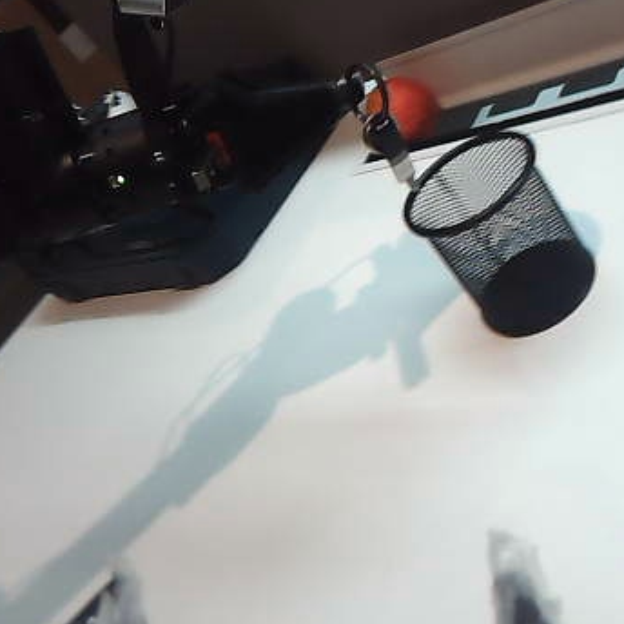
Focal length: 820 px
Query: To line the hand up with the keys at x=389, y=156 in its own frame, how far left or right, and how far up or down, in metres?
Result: left by 0.002 m / down by 0.118 m
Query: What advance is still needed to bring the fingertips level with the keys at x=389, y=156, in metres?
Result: 0.384 m
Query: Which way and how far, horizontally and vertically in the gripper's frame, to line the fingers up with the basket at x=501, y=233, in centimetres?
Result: right by 6.4 cm / down by 15.3 cm
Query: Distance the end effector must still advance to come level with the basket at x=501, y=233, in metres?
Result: 0.357 m
